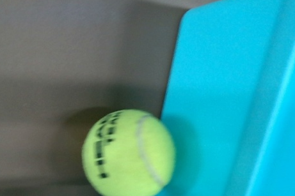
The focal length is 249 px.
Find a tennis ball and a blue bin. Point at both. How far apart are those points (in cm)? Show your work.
Tennis ball: pixel (129, 154), depth ≈ 15.6 cm
Blue bin: pixel (250, 101), depth ≈ 14.4 cm
Gap in the image plane ≈ 7.7 cm
Depth gap = 15.6 − 14.4 = 1.2 cm
Total distance = √(gap in the image plane² + depth gap²) = √(7.7² + 1.2²) = 7.8 cm
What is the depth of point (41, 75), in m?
0.17
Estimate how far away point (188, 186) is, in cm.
18.8
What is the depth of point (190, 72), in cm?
19.3
